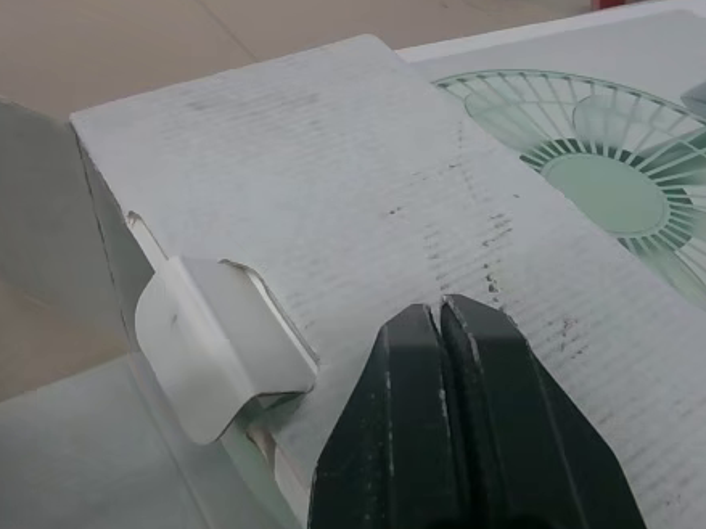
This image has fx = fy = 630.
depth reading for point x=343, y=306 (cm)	11.2
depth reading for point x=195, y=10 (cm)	37.9
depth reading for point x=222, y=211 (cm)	12.5
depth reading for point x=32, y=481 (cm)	17.1
